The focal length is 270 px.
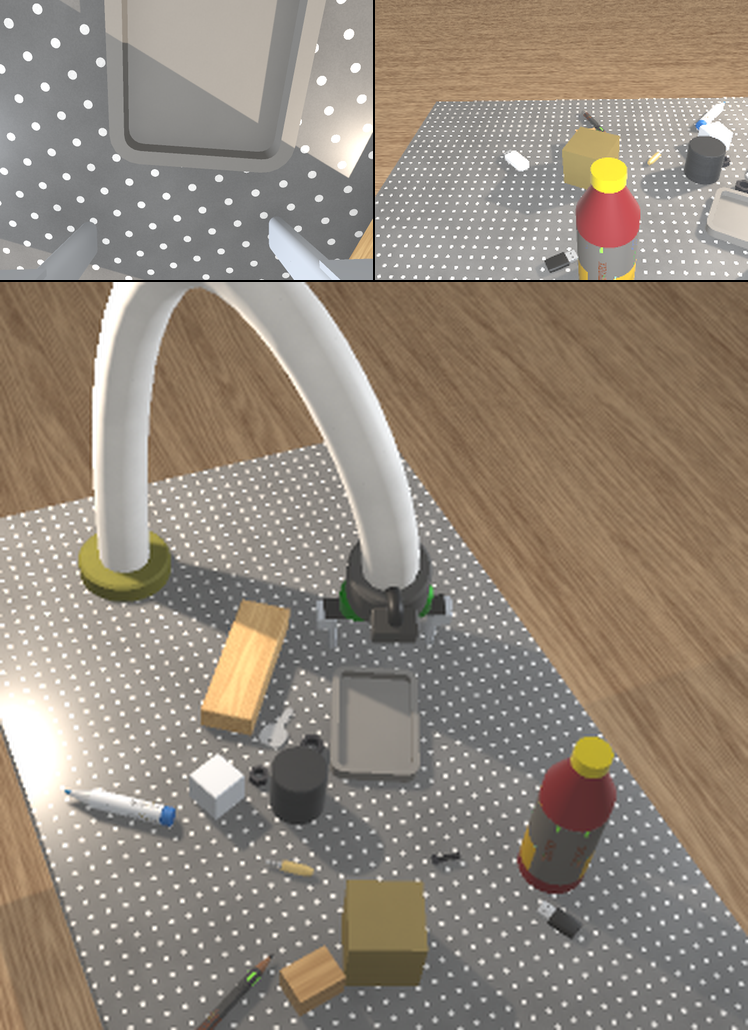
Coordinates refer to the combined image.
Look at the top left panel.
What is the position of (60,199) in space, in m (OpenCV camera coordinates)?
(-0.066, 0.031, 0.144)

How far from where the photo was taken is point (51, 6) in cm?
11.2

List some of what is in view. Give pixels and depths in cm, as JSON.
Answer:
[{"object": "tray", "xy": [209, 80], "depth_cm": 11.7}]

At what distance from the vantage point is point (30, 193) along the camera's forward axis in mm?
143

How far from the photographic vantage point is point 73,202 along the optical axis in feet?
0.473

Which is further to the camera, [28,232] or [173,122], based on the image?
[28,232]

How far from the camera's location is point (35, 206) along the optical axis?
146mm

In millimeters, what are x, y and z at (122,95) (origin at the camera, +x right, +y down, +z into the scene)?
(-26, -18, 112)

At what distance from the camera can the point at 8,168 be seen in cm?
13.8

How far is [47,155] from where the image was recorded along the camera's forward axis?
0.444 feet

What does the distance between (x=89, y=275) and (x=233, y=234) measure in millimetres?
87

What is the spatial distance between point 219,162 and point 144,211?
5.2 centimetres

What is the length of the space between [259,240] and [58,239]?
0.111 metres

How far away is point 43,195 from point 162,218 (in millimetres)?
63

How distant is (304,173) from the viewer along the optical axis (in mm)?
133

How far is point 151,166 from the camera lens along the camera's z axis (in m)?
0.135
